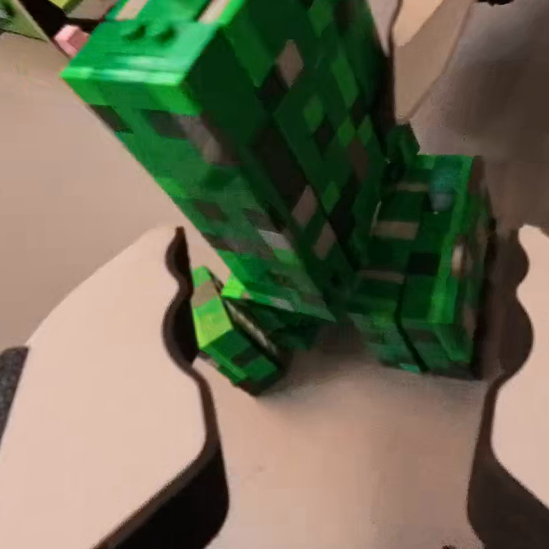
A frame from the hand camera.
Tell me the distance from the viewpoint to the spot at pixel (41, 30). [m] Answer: 0.405 metres.
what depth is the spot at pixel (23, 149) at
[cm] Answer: 39.2 centimetres.
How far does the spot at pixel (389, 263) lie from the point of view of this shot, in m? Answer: 0.177 metres.
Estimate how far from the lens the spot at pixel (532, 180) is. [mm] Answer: 226 millimetres.
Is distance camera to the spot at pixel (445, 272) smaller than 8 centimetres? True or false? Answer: False.
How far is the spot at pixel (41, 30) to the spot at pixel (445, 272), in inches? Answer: 14.1 inches.
